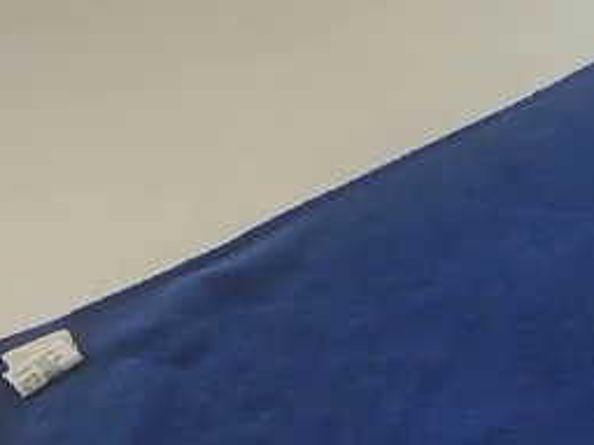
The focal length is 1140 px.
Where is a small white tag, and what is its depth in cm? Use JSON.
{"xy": [52, 355], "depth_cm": 42.6}
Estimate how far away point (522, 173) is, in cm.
45.0
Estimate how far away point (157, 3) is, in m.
0.56
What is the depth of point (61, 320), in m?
0.44
